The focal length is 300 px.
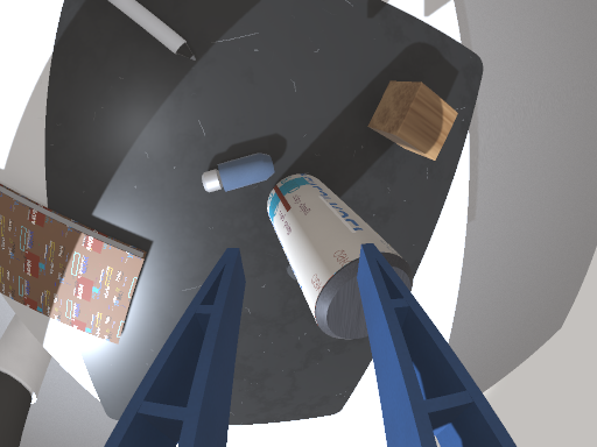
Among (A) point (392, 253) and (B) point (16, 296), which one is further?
(B) point (16, 296)

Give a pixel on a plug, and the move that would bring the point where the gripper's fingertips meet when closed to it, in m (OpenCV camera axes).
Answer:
(239,172), offset (-0.042, -0.049, 0.106)

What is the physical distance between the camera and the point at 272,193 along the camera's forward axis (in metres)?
0.23

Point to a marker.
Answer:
(154,27)

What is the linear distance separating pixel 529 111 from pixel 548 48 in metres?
0.53

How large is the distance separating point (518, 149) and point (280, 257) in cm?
197.0

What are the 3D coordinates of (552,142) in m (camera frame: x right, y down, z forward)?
(1.907, -0.609, 1.596)

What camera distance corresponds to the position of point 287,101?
212 millimetres

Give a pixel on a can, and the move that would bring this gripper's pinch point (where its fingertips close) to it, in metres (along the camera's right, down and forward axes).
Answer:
[327,252], offset (0.013, 0.000, 0.040)

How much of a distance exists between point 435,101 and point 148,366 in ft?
1.28

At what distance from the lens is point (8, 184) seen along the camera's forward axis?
0.17 meters

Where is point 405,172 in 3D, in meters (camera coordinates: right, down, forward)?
(0.101, -0.048, 0.266)

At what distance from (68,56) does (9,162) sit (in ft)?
0.34

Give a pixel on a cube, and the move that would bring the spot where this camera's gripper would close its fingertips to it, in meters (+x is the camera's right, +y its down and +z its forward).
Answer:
(414,118), offset (0.083, -0.090, 0.096)

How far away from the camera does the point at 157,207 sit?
21.9 centimetres

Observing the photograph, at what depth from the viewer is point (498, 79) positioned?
1.26 metres

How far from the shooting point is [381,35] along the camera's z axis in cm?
20.4

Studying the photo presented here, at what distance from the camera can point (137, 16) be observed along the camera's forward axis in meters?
0.14

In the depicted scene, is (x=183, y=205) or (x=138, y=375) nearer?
(x=183, y=205)

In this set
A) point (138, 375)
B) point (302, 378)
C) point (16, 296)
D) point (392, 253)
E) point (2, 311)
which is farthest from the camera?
point (2, 311)

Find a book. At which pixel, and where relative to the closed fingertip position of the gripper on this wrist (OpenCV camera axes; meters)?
(65,267), offset (-0.204, 0.025, 0.103)

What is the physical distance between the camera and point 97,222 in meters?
0.21
